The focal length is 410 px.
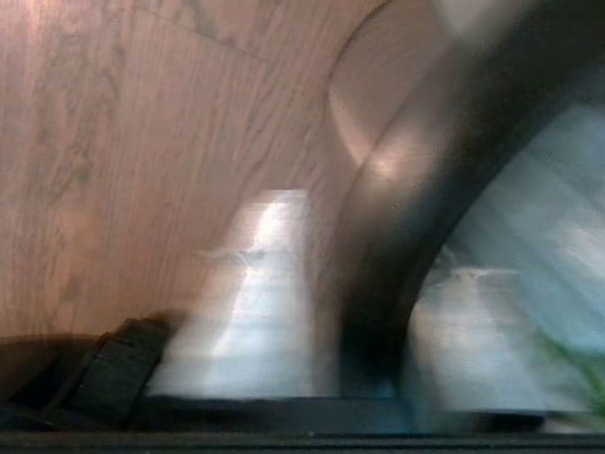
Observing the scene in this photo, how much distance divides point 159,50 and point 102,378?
32.2 centimetres

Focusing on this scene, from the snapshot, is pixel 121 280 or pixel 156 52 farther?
pixel 121 280

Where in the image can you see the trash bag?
[588, 209]

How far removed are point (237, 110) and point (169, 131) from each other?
75 millimetres

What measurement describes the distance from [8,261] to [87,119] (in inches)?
8.52

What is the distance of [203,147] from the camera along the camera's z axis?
1.382 feet

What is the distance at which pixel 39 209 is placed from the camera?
468mm

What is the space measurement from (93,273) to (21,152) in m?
0.15

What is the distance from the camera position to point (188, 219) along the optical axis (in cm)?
45.2

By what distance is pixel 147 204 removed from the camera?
17.77 inches

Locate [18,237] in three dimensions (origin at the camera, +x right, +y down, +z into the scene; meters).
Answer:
(-0.334, 0.012, 0.484)

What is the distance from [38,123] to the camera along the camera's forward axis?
0.43m

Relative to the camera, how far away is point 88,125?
0.43 m

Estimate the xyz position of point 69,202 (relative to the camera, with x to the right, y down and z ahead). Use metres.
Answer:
(-0.261, -0.027, 0.461)

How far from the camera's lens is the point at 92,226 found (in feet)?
1.54

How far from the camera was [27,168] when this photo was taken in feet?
1.48
